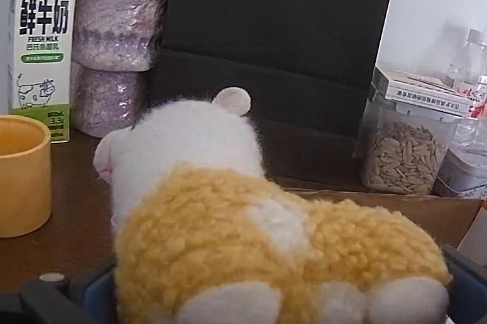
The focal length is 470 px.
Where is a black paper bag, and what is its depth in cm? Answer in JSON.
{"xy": [280, 18], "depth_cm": 52.9}
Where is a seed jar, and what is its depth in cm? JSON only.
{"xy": [403, 150], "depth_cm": 57.1}
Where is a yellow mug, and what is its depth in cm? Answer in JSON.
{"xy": [0, 178], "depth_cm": 31.3}
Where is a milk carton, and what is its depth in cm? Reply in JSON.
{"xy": [41, 43], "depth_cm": 46.8}
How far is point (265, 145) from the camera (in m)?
0.57
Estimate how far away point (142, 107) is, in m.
0.58
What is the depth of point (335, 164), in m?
0.58
